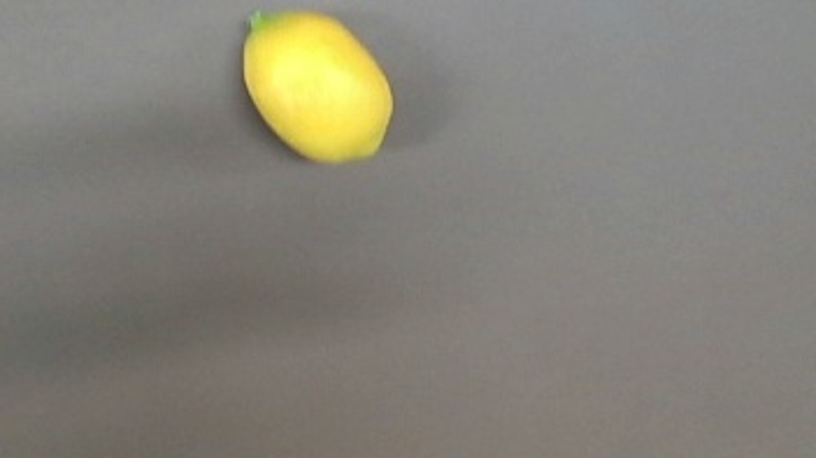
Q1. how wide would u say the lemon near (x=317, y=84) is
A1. 0.07 m

